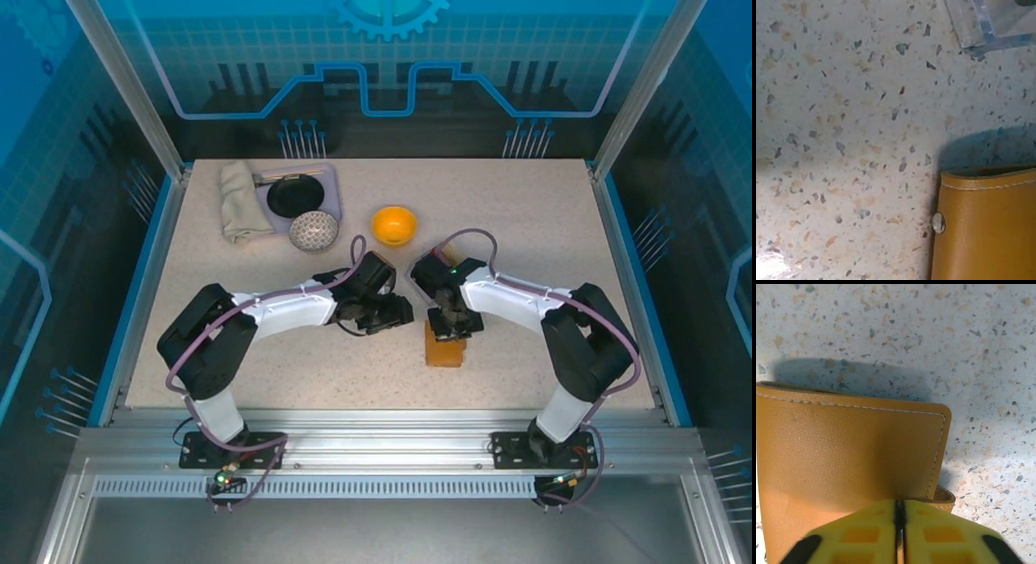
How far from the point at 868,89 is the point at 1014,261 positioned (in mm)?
78

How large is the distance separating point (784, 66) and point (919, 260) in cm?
8.0

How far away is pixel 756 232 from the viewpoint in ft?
0.39

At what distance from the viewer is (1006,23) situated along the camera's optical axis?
0.481 feet

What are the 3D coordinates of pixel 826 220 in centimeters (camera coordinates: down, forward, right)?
(2.3, 13.1, -2.0)

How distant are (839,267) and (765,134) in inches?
1.88

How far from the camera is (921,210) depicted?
0.502 feet

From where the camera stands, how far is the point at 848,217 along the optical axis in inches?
5.34

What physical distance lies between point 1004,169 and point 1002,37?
45mm

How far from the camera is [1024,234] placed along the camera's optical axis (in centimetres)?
16.1

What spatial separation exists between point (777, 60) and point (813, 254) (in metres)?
0.06

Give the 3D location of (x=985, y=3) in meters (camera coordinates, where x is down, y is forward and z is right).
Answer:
(-0.039, 0.144, 0.025)

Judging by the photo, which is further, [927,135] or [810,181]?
[927,135]

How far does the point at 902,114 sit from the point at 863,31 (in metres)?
0.03

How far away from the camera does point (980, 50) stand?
0.486 ft

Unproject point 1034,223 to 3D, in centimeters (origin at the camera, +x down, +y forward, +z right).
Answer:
(2.8, 16.2, 4.6)

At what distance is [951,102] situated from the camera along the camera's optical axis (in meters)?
0.15

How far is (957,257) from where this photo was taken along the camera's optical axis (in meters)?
0.15

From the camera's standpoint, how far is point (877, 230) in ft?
0.47
